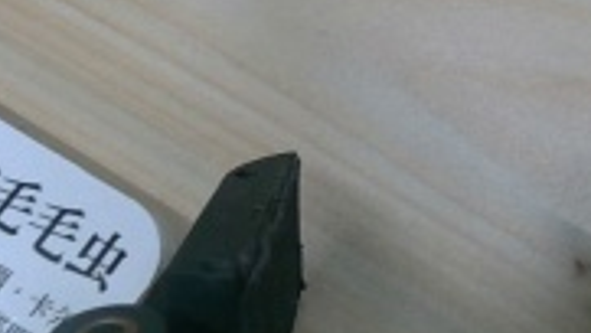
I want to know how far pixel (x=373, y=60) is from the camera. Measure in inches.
Pixel (x=373, y=60) lies at roughly 5.0 inches from the camera.

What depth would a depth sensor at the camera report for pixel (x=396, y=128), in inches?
Looking through the camera, pixel (x=396, y=128) is about 4.7 inches away.

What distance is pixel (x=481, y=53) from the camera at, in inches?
The range from the camera to pixel (x=481, y=53) is 4.8 inches.

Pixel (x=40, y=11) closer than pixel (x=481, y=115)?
No.

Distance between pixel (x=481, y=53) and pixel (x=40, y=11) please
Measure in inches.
Pixel (x=481, y=53) and pixel (x=40, y=11) are 3.3 inches apart.

